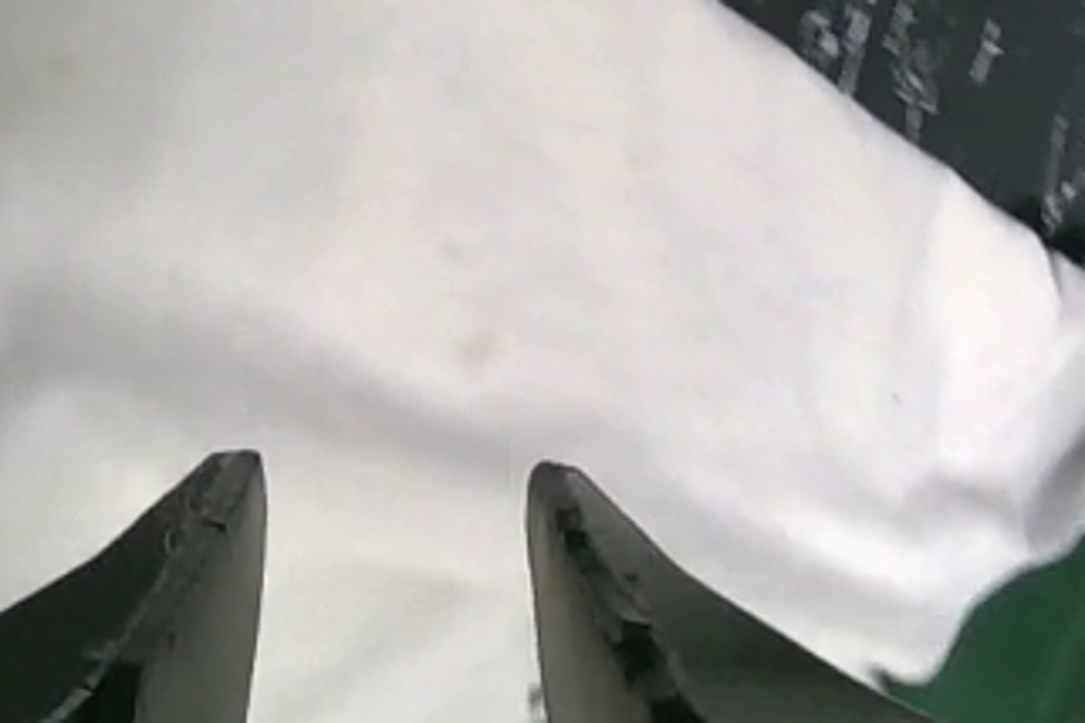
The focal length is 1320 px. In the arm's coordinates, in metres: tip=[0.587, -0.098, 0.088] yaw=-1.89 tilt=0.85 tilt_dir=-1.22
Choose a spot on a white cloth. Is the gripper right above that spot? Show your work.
White cloth: at (140, 92)
Going straight down, the gripper lands at: (99, 317)
Error right in the image ≈ 0.009 m
Error up in the image ≈ 0.033 m
Image right, in the arm's axes = (cos(yaw), sin(yaw)) = (cos(-1.89), sin(-1.89)) = (-0.314, -0.949)
Image up, in the arm's axes = (-sin(yaw), cos(yaw)) = (0.949, -0.314)
Move = error right * image right + error up * image up = 0.009 * (-0.314, -0.949) + 0.033 * (0.949, -0.314) = (0.028, -0.019) m
Goal = tip + move = (0.587, -0.098) + (0.028, -0.019) = (0.615, -0.117) m
Length of the move = sqrt(0.028^2 + (-0.019)^2) = 0.034 m
Lined up (within 0.02 m)? 0.034 >= 0.02, so no
